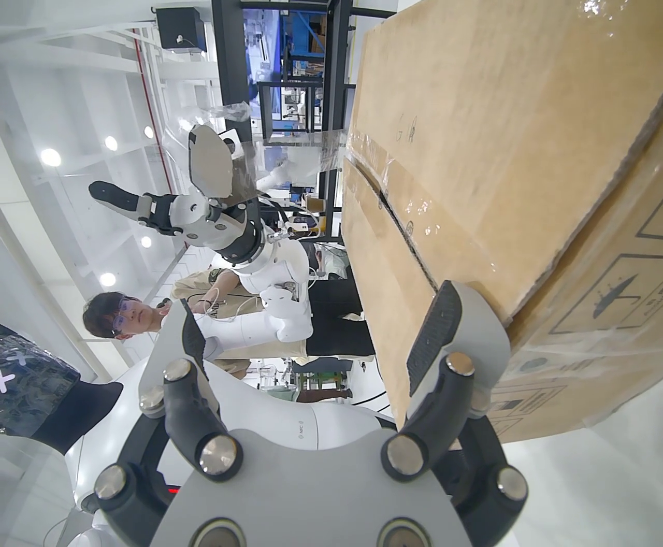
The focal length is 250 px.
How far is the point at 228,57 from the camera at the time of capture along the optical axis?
27.52 inches

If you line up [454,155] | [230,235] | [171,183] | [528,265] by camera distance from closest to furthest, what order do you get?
[528,265] < [454,155] < [230,235] < [171,183]

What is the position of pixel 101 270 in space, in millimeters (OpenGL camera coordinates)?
(-3156, 136, -3442)

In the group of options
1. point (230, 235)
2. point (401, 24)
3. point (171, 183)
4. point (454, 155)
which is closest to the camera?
point (454, 155)

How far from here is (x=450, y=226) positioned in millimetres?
111

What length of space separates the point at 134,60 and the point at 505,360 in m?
5.965

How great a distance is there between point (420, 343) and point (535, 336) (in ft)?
0.127

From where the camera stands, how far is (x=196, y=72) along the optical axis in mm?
4052

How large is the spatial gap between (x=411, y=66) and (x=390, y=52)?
4.8 cm

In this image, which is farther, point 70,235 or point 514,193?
point 70,235

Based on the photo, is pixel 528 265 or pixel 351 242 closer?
pixel 528 265

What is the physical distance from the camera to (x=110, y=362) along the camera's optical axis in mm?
3134

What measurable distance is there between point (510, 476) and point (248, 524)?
0.066 meters

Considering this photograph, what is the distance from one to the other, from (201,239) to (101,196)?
3.72 inches

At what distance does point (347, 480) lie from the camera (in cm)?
5.3

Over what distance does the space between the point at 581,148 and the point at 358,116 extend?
9.90 inches

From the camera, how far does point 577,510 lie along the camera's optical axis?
0.188 metres

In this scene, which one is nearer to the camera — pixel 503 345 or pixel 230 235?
pixel 503 345

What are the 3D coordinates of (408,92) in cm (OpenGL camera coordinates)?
(5.3, 11.7, -15.0)

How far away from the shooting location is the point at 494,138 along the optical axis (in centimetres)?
8.6

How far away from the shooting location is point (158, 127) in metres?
4.167

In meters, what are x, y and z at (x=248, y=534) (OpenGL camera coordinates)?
(-0.014, -0.047, -0.045)

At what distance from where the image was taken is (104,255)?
3475 mm
